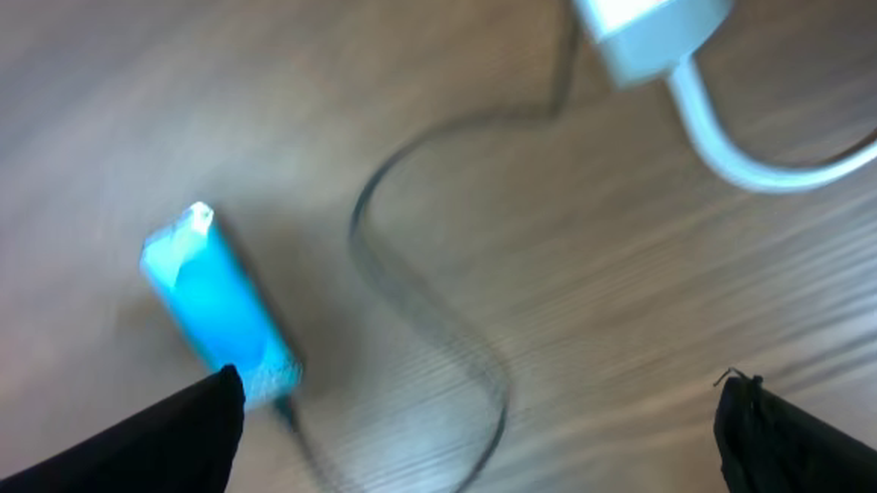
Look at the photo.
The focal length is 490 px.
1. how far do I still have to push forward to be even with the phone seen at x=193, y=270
For the fingertips to be even with the phone seen at x=193, y=270, the arm must advance 9.4in.
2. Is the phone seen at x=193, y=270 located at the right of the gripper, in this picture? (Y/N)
N
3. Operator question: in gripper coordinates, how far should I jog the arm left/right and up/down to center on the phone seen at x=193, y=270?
The in-plane displacement from the gripper axis to the phone seen at x=193, y=270 amounts to 8.4in to the left and 4.5in down.
